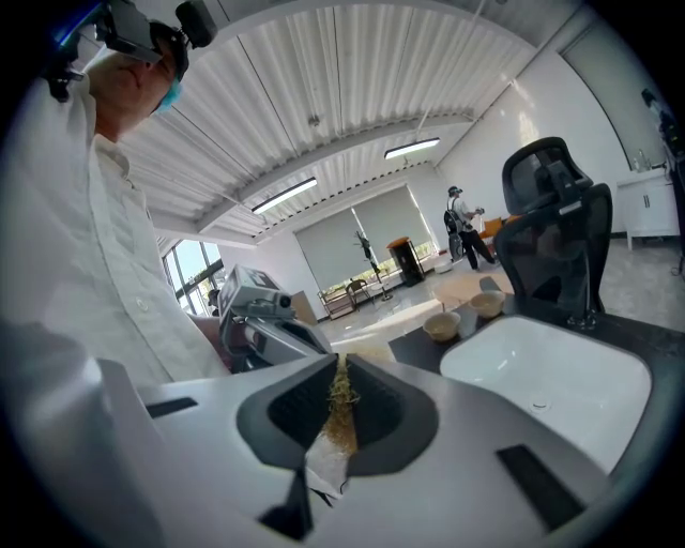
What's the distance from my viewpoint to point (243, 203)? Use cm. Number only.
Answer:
223
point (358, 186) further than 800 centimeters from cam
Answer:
Nope
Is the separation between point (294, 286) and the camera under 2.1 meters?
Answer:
Nope
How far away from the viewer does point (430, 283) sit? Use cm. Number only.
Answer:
331
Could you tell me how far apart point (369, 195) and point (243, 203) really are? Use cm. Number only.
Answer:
297
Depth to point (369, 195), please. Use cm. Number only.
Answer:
390
